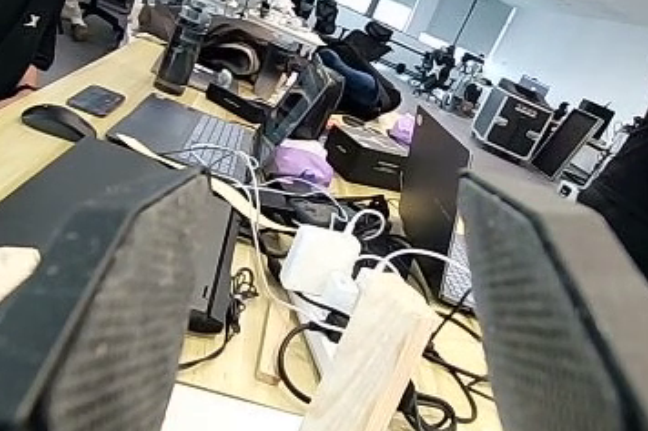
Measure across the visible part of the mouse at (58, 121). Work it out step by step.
Real span: about 10.8 cm
Opposite edges: (25, 110), (94, 133)
Span in the image = sqrt((94 - 25)^2 + (133 - 110)^2) = 73 px
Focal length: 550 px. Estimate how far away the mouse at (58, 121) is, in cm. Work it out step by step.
Distance = focal length * real span / span in the image = 550 * 10.8 / 73 = 81.4 cm
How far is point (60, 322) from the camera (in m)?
0.057
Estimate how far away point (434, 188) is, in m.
0.968
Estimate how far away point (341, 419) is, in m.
0.229
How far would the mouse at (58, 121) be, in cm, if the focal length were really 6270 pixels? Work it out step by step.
Distance = focal length * real span / span in the image = 6270 * 10.8 / 73 = 927.6 cm
